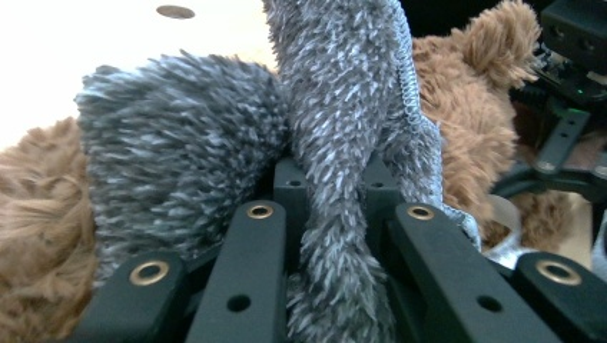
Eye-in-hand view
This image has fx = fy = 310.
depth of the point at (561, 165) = 7in
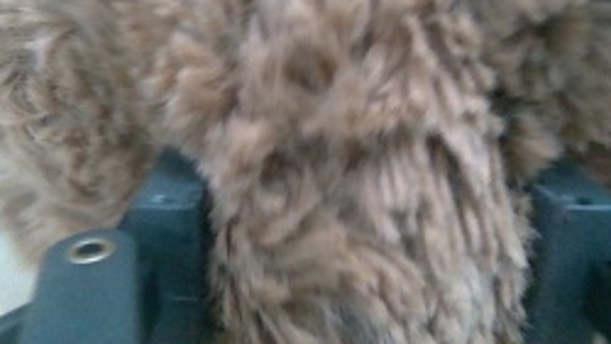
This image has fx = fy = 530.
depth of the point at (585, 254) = 3in
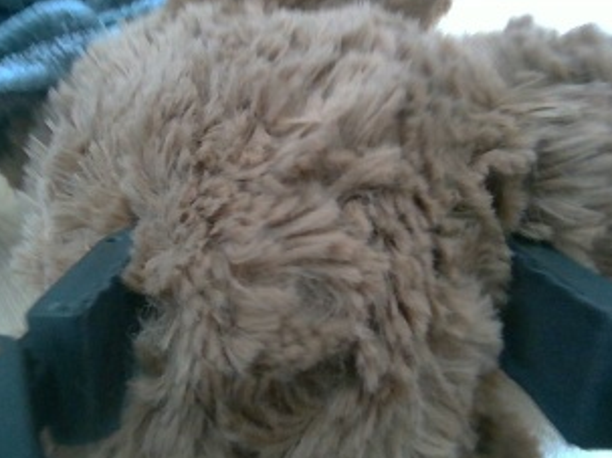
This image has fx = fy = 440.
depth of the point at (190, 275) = 3in
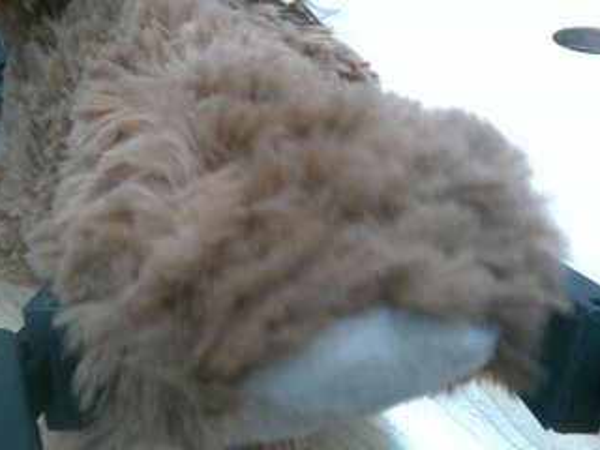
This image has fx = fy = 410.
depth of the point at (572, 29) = 14in
